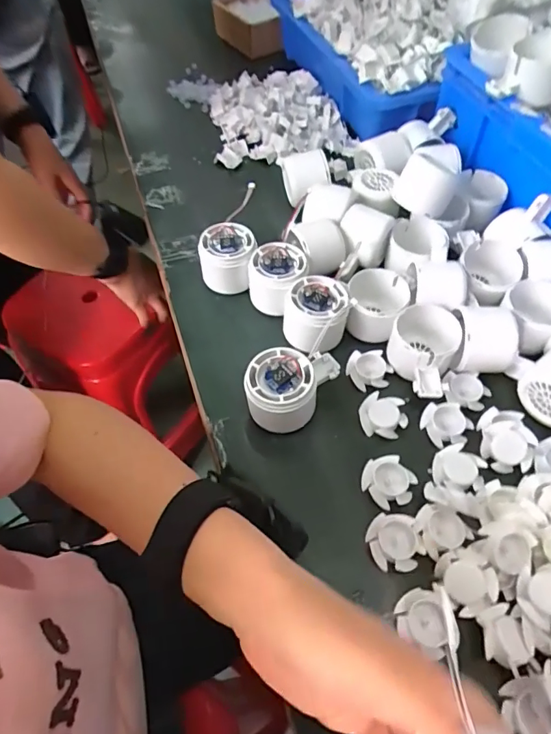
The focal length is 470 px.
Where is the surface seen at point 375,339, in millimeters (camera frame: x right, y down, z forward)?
(97, -27, 454)

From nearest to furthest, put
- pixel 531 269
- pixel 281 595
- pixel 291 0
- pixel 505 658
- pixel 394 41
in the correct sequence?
pixel 281 595
pixel 505 658
pixel 531 269
pixel 394 41
pixel 291 0

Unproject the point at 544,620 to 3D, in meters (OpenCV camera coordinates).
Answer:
(0.172, 0.162, 0.300)

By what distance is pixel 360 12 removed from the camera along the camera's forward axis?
0.668 m

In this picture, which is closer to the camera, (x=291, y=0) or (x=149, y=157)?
(x=149, y=157)

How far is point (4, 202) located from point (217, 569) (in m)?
0.381

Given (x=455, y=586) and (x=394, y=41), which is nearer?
(x=455, y=586)

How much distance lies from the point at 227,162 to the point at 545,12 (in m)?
0.406

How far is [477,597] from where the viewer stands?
318mm

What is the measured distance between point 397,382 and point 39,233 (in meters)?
0.381

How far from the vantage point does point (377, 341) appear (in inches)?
17.94

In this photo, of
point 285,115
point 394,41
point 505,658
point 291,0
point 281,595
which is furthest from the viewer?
point 291,0

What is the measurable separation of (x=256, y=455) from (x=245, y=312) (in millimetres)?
162

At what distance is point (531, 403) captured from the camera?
40.6 cm

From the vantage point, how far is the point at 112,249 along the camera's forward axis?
595mm

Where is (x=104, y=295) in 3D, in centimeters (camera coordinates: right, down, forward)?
(-31.5, -13.2, 86.9)

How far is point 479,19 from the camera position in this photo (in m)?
0.533

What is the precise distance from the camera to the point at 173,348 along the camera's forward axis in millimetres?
919

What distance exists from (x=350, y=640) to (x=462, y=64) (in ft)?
1.912

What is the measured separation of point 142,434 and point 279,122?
503 millimetres

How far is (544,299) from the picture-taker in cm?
45.6

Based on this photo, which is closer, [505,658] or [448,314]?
[505,658]

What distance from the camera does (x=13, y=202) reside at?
1.398ft
